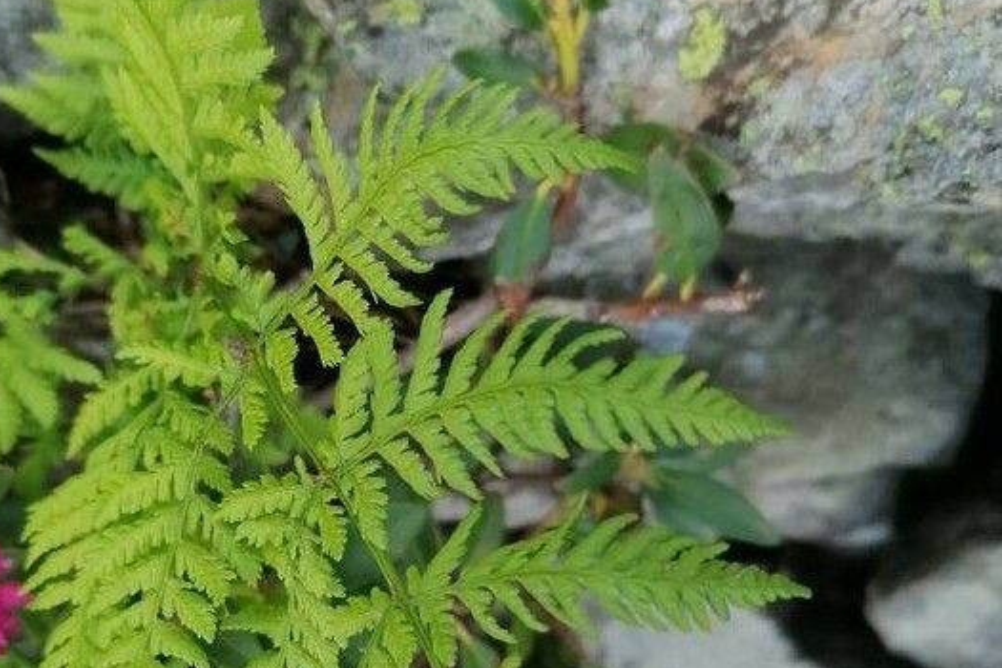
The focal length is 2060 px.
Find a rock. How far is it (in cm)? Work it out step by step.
Position in the image: (840, 378)
Opposite edges: (833, 245), (855, 542)
Size in the image = √((855 − 833)² + (542 − 245)²) = 298 px
Physical size ≈ 10.2 cm
Distance from the camera = focal length × physical size / size in the image = 2060 × 10.2 / 298 = 70.5 cm
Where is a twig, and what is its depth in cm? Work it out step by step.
Position in the image: (659, 306)
Opposite edges: (537, 310), (762, 298)
Size in the image = √((762 − 537)² + (310 − 298)²) = 225 px
Physical size ≈ 6.9 cm
Distance from the camera = focal length × physical size / size in the image = 2060 × 6.9 / 225 = 63.2 cm
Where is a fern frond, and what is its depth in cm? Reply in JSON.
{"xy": [132, 583], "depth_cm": 52.7}
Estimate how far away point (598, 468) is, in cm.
65.8
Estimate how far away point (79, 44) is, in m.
0.594
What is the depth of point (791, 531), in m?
0.737
